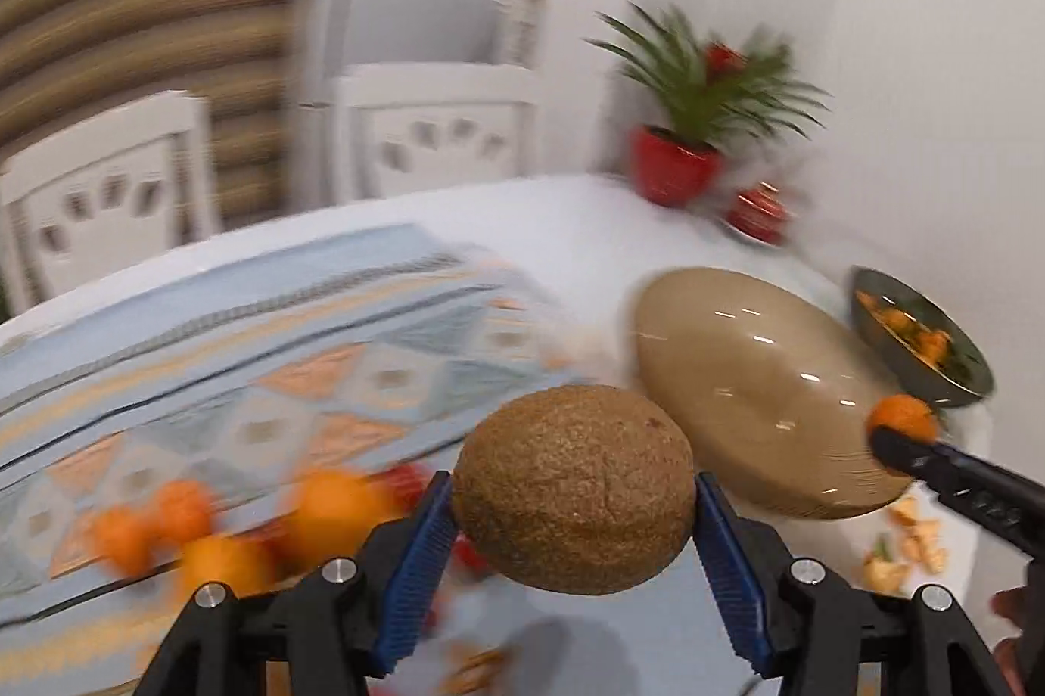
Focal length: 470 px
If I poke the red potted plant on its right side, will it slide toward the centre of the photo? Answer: yes
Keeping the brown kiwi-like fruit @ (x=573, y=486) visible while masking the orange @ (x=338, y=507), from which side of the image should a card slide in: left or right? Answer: left
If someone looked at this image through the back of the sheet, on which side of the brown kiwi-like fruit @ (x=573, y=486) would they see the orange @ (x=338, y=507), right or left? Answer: right
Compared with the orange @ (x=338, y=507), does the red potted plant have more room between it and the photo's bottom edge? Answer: yes
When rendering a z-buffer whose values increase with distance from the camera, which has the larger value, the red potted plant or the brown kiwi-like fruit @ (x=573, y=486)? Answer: the red potted plant
